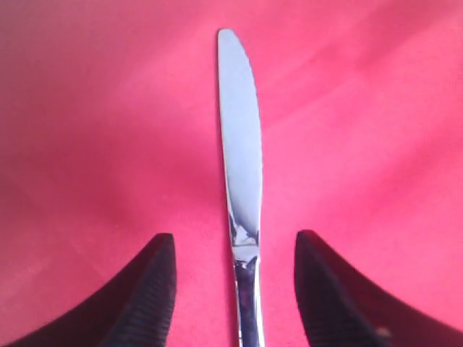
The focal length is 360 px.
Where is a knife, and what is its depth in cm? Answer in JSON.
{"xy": [241, 144], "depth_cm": 15.7}
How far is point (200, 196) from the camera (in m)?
0.151
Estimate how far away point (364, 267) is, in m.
0.150
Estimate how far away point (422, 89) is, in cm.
16.7
